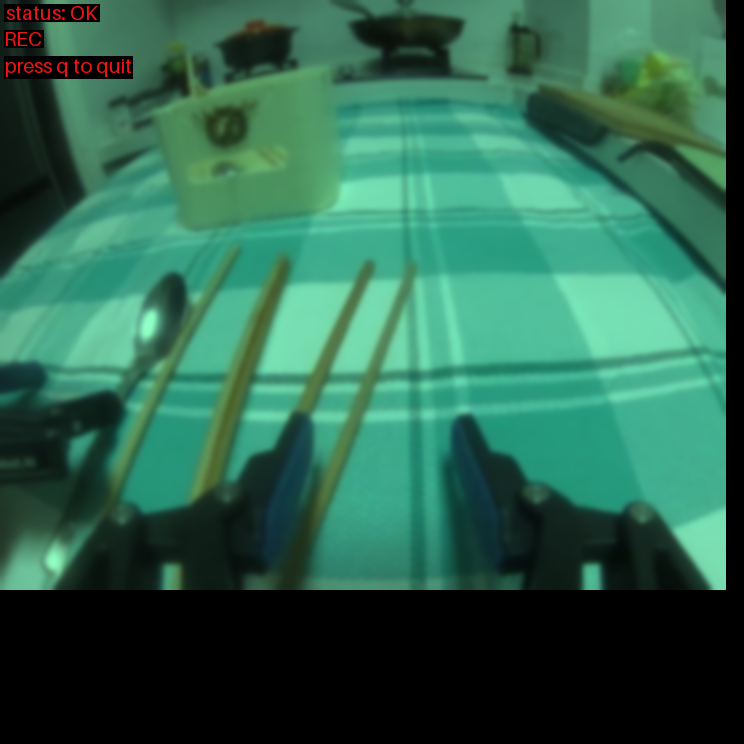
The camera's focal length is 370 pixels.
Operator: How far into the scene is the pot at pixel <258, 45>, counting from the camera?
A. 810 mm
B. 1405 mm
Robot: A.
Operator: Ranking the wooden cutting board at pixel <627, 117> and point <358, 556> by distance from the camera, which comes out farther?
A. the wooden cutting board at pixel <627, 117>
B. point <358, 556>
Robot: A.
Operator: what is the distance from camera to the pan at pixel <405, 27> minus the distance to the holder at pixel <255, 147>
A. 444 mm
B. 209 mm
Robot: A.
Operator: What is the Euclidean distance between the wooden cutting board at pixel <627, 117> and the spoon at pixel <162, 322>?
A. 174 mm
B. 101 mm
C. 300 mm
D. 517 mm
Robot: D.
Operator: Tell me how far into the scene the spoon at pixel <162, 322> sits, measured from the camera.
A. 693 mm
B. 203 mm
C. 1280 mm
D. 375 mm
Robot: B.
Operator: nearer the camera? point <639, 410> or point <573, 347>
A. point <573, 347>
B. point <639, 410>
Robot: B.
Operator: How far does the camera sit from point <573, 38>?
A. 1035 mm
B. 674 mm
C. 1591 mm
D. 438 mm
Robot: B.
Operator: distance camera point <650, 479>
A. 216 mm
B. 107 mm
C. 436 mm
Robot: B.
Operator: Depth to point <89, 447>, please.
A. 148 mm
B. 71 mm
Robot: A.
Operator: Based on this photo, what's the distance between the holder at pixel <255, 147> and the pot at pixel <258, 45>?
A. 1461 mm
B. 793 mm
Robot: B.
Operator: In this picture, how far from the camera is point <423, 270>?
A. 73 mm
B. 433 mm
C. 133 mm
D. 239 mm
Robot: D.
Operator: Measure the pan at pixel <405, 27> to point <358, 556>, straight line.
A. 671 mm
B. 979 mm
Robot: B.
